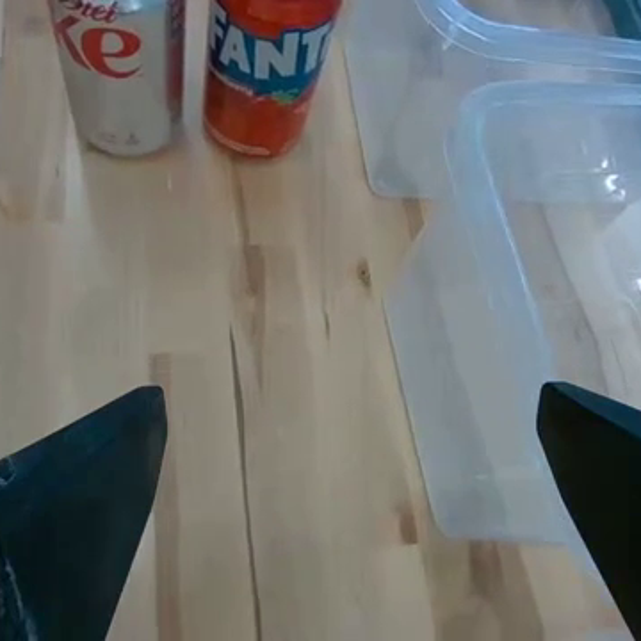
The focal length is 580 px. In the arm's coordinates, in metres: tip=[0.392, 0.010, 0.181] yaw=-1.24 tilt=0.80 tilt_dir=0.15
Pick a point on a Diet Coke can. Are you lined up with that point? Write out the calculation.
Diet Coke can: pixel (120, 36)
Going straight down, the gripper lands at: (260, 515)
Offset right in the picture: about -0.083 m
Offset up in the picture: about 0.198 m
Picture right, in the arm's axes = (cos(yaw), sin(yaw)) = (cos(-1.24), sin(-1.24)) = (0.325, -0.946)
Picture up, in the arm's axes = (-sin(yaw), cos(yaw)) = (0.946, 0.325)
Move = offset right * picture right + offset up * picture up = -0.083 * (0.325, -0.946) + 0.198 * (0.946, 0.325) = (0.160, 0.143) m
New position = tip + move = (0.392, 0.010) + (0.160, 0.143) = (0.552, 0.153) m
Distance to move = sqrt(0.160^2 + 0.143^2) = 0.215 m
Lined up (within 0.02 m)? 0.215 >= 0.02, so no
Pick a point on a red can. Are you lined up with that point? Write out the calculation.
Red can: pixel (269, 34)
Going straight down, the gripper lands at: (260, 515)
Offset right in the picture: about -0.015 m
Offset up in the picture: about 0.207 m
Picture right, in the arm's axes = (cos(yaw), sin(yaw)) = (cos(-1.24), sin(-1.24)) = (0.325, -0.946)
Picture up, in the arm's axes = (-sin(yaw), cos(yaw)) = (0.946, 0.325)
Move = offset right * picture right + offset up * picture up = -0.015 * (0.325, -0.946) + 0.207 * (0.946, 0.325) = (0.191, 0.081) m
New position = tip + move = (0.392, 0.010) + (0.191, 0.081) = (0.583, 0.091) m
Distance to move = sqrt(0.191^2 + 0.081^2) = 0.207 m
Lined up (within 0.02 m)? 0.207 >= 0.02, so no
